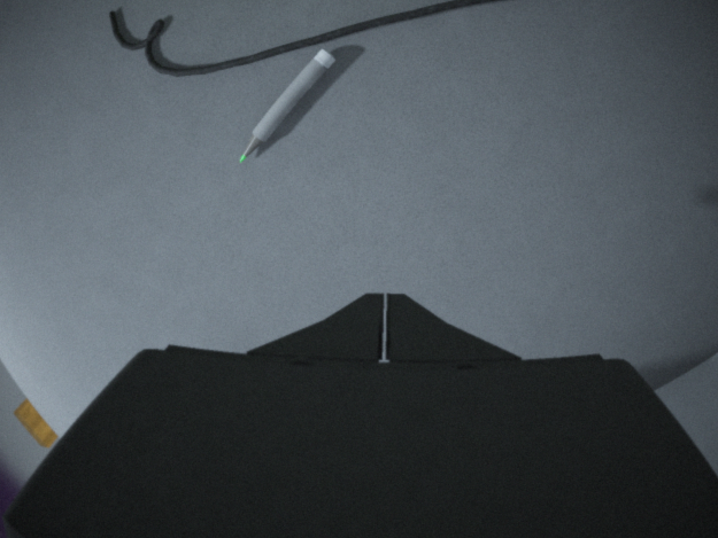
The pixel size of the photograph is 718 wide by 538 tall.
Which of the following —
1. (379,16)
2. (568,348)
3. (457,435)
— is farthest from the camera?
(568,348)

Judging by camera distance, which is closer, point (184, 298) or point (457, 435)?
point (457, 435)

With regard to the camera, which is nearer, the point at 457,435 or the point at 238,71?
the point at 457,435

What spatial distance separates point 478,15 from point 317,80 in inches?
4.86

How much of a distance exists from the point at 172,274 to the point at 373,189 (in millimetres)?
203

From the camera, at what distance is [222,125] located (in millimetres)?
221

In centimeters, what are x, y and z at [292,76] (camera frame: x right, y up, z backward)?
(-4.8, 13.6, -20.3)

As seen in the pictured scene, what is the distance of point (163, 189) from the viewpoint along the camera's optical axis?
24.6 centimetres

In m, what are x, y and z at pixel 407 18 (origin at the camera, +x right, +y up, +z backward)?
(0.030, 0.168, -0.176)

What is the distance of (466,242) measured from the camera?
0.788ft

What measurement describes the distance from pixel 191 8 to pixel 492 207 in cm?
28.7

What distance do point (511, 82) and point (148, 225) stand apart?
32.2 centimetres

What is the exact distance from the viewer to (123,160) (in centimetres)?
23.8

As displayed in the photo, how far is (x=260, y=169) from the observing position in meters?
0.233

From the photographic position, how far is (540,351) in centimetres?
27.5

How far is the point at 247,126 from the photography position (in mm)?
220

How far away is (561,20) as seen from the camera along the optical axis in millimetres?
160

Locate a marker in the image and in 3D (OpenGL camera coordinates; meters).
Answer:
(288, 100), at (-0.048, 0.113, -0.200)
